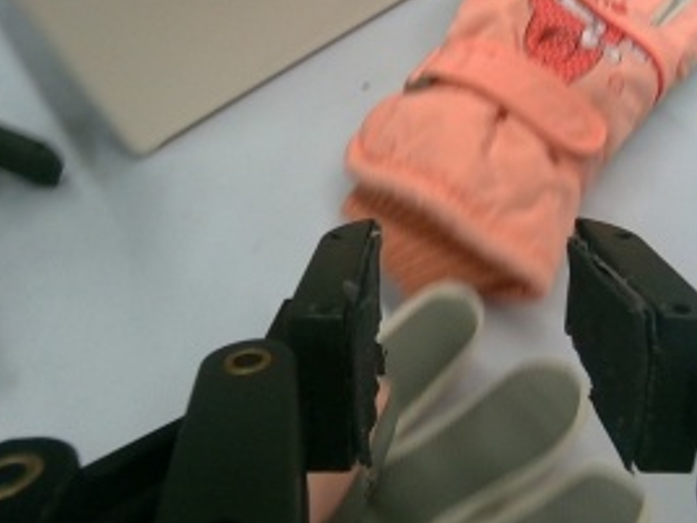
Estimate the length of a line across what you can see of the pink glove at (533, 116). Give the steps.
Physical size ≈ 6.9 cm
Endpoints: (438, 51), (601, 163)
Apparent size = √((601 - 438)² + (163 - 51)²) = 198 px
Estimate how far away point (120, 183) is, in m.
0.251
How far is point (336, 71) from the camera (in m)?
0.274
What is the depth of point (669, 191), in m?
0.220
